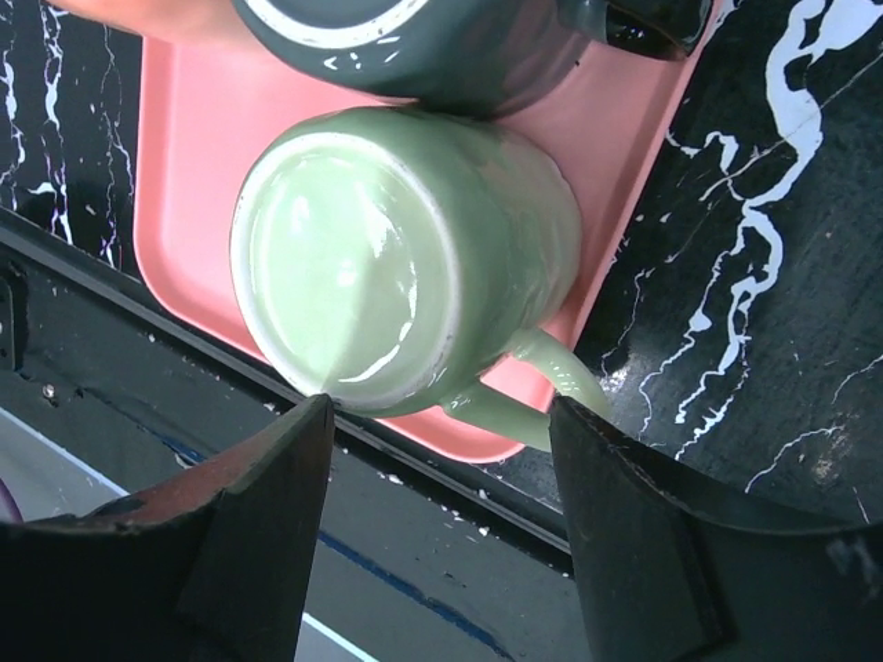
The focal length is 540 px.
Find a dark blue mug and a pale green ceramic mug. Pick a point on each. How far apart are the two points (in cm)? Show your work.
Dark blue mug: pixel (479, 58), depth: about 13.0 cm
Pale green ceramic mug: pixel (406, 240), depth: about 12.4 cm
Difference in the image plane: about 4.8 cm
Depth difference = 13.0 - 12.4 = 0.6 cm
Straight-line distance = sqrt(difference in the image plane^2 + depth difference^2) = sqrt(4.8^2 + 0.6^2) = 4.8 cm
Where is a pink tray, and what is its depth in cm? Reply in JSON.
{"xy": [215, 106], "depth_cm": 24.3}
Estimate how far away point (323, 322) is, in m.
0.140
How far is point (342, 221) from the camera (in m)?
0.130
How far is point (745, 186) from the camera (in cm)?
17.6
